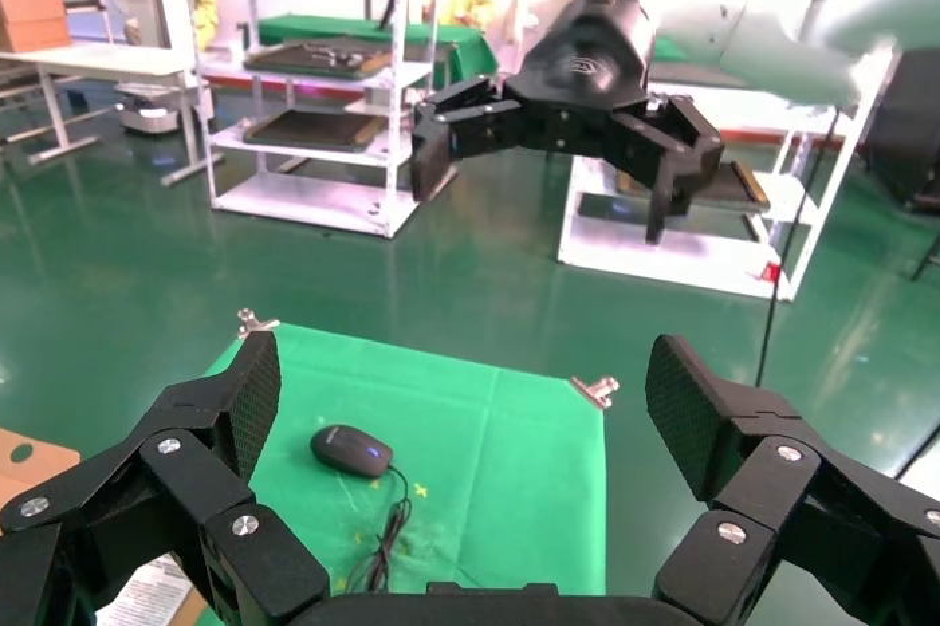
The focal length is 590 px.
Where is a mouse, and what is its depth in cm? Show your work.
Location: (345, 448)
Edges: (314, 436), (387, 465)
Apparent size = √((387 - 314)² + (465 - 436)²) = 79 px
Actual size ≈ 9.7 cm
Depth = focal length · actual size / apparent size = 590 · 9.7 / 79 = 72.4 cm
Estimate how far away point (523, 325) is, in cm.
217.0
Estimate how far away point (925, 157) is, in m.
2.98
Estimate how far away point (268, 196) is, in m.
2.95
